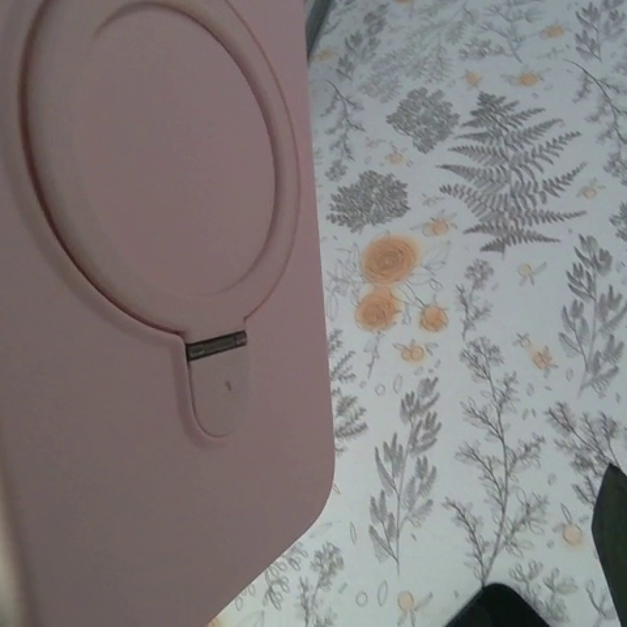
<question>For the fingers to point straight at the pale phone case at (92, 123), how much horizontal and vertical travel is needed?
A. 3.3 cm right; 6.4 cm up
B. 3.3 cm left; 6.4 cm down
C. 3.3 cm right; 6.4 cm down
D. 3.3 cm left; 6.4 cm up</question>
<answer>D</answer>
